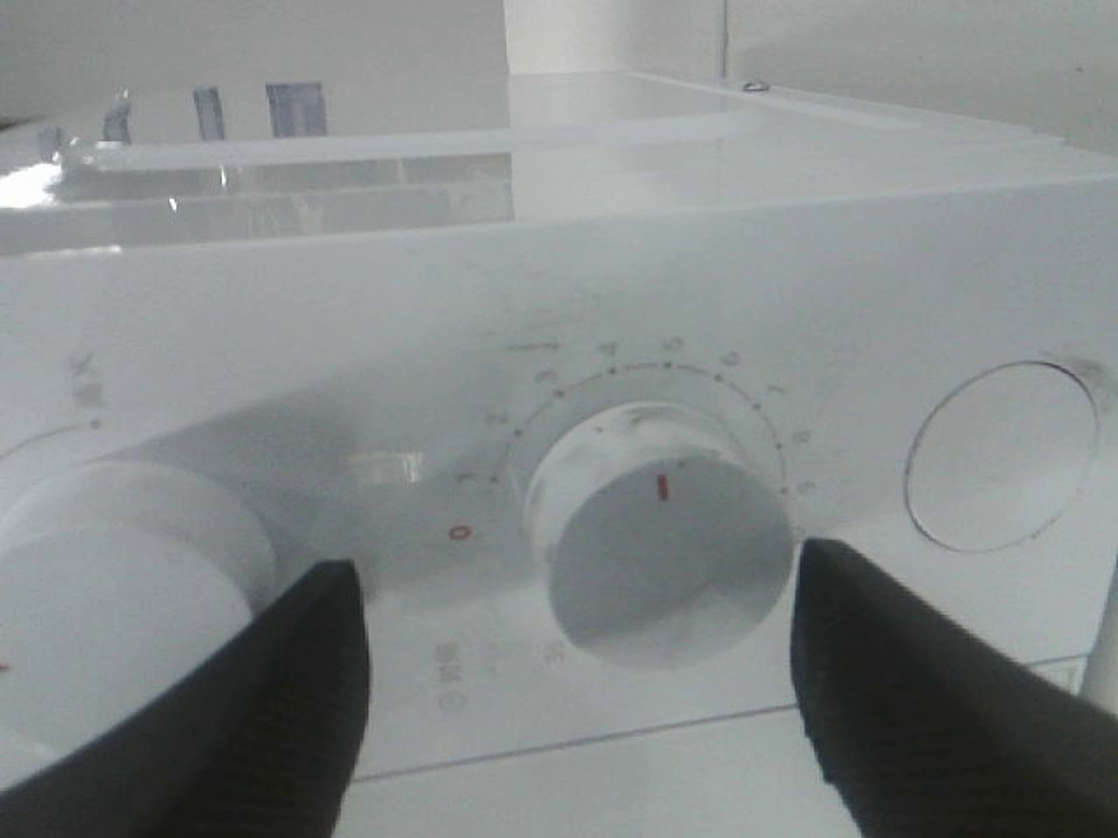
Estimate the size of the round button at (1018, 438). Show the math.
Real size ~ 3.5 cm
Edges: (923, 535), (1078, 379)
Size in pixels = sqrt((1078 - 923)**2 + (535 - 379)**2) = 220 px
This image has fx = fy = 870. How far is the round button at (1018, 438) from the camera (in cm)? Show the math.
Depth = focal length * real size / size in pixels = 870 * 3.5 / 220 = 13.8 cm
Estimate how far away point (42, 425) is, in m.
0.115
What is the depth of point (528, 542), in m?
0.131
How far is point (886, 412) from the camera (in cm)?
13.8
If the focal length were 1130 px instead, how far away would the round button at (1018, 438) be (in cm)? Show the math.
Depth = focal length * real size / size in pixels = 1130 * 3.5 / 220 = 18.0 cm
